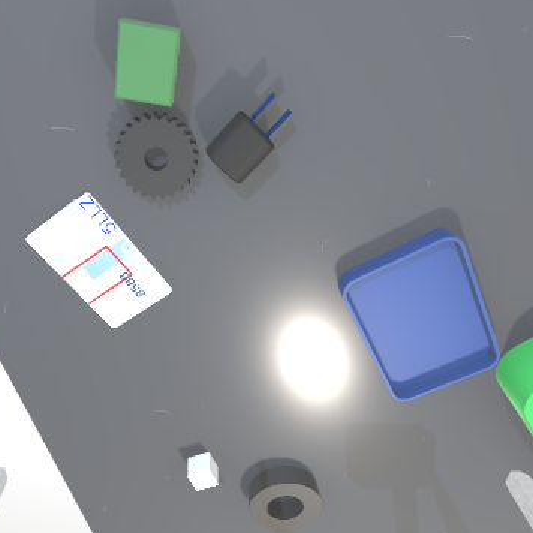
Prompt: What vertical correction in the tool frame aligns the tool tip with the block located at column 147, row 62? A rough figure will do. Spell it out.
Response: Up: six centimetres.

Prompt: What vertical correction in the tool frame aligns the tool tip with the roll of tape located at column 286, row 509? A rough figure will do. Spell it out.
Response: Down: thirty centimetres.

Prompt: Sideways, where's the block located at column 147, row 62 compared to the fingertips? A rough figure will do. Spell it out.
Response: Left: four centimetres.

